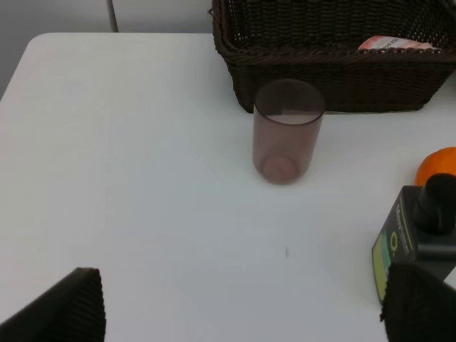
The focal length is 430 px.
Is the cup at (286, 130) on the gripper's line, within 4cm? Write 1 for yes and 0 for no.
0

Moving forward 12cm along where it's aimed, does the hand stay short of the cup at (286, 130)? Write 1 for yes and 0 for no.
1

